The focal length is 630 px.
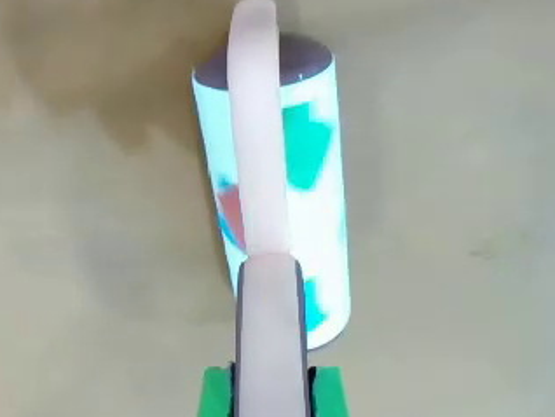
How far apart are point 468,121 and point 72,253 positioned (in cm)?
16.5

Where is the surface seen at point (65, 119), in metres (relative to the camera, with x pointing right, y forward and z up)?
(-0.065, 0.187, 0.028)

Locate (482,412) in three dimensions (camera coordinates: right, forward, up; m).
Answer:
(0.129, 0.369, -0.127)

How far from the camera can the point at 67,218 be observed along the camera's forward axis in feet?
0.664

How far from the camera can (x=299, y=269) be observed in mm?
149

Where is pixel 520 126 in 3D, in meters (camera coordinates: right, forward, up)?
(0.109, 0.268, 0.037)

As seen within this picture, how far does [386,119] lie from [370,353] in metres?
0.119

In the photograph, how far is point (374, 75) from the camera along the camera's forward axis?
0.226 metres

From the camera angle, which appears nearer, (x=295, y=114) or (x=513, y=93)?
(x=295, y=114)

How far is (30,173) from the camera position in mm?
190

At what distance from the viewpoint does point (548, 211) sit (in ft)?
0.999

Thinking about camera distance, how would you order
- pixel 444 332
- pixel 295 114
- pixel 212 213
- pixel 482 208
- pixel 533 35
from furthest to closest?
pixel 444 332
pixel 482 208
pixel 533 35
pixel 212 213
pixel 295 114

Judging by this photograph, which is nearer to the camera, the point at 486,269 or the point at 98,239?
the point at 98,239

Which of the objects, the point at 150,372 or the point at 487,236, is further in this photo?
the point at 487,236

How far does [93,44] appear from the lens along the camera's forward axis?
0.591 feet

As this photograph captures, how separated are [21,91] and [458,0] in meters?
0.159

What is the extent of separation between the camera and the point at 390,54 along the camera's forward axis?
0.224 meters

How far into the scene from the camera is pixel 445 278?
0.962ft

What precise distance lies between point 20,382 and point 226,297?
0.287 ft

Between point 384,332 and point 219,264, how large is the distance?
0.327 ft

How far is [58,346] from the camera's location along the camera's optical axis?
0.729 feet

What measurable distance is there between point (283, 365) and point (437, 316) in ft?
0.626

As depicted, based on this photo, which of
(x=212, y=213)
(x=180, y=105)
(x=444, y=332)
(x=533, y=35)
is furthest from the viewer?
(x=444, y=332)
